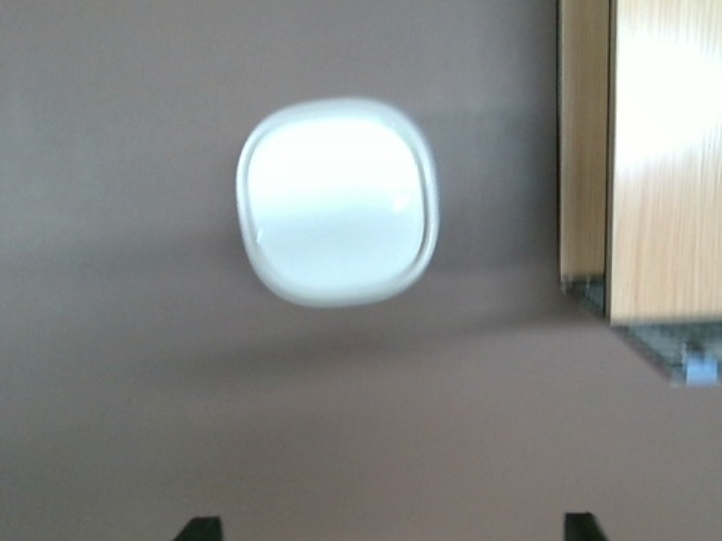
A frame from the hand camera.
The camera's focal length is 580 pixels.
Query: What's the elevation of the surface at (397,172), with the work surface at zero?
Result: Its height is 130 millimeters.
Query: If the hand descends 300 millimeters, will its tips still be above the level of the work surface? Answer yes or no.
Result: yes
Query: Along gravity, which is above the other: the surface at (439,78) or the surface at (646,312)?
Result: The surface at (646,312) is higher.
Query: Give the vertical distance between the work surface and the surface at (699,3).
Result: It's 165 millimeters up.
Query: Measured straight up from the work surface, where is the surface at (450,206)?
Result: It's 0 millimeters up.
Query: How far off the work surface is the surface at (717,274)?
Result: It's 165 millimeters up.
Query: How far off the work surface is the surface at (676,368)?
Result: It's 230 millimeters up.
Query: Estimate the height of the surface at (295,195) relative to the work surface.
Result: Its height is 131 millimeters.
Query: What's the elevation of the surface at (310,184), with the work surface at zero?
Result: Its height is 131 millimeters.
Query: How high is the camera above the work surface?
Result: The camera is at 524 millimeters.
